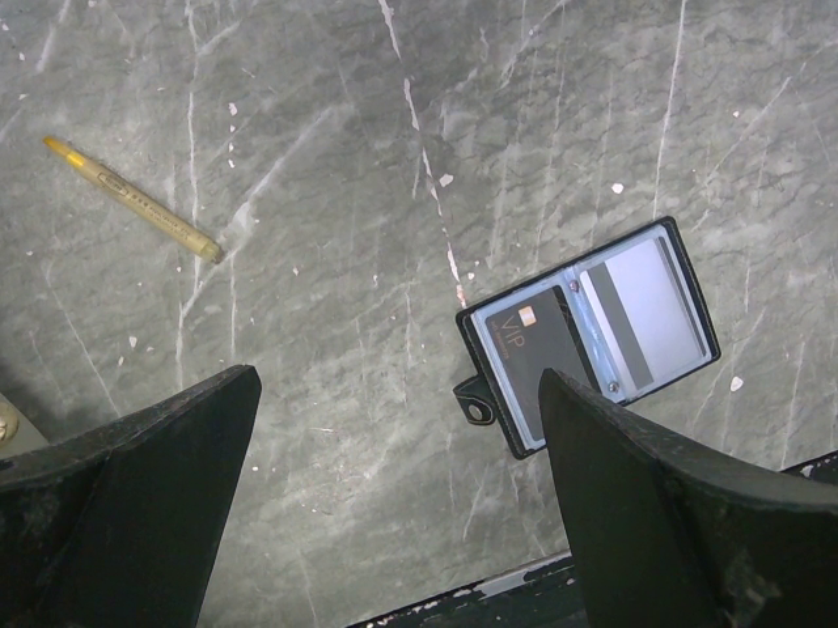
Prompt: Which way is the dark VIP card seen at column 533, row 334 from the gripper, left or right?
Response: Right

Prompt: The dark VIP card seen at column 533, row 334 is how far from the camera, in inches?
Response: 12.4 in

